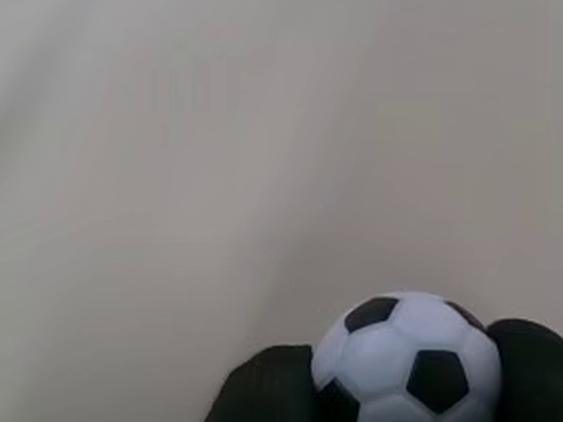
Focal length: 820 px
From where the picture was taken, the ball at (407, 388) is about 8.1 centimeters away.
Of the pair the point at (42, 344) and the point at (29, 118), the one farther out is the point at (29, 118).
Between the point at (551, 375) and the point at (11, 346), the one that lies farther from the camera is the point at (11, 346).
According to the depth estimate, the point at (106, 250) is 12.0 centimeters from the camera.
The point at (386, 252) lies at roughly 11.6 centimeters from the camera.
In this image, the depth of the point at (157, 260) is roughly 11.8 centimeters.
